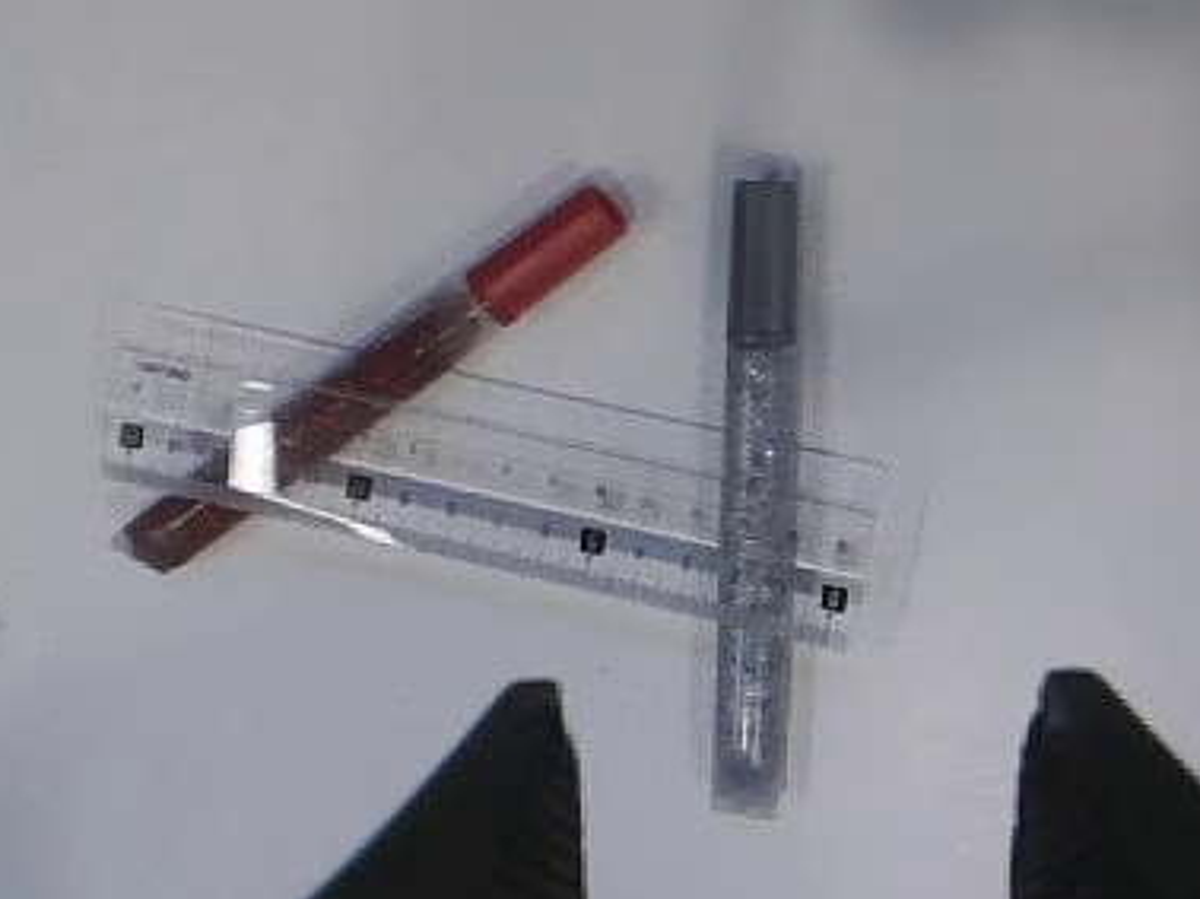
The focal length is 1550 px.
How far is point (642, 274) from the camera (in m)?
0.318
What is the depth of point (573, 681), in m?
0.332
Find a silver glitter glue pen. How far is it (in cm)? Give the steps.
Location: (766, 376)
Endpoints: (749, 814), (771, 173)
Apparent span = √((771 - 749)² + (814 - 173)²) = 641 px
Real span ≈ 13.0 cm
Distance from the camera = focal length · real span / apparent span = 1550 · 13.0 / 641 = 31.4 cm
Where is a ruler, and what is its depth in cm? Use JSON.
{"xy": [582, 493], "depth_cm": 31.4}
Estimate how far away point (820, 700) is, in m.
0.324
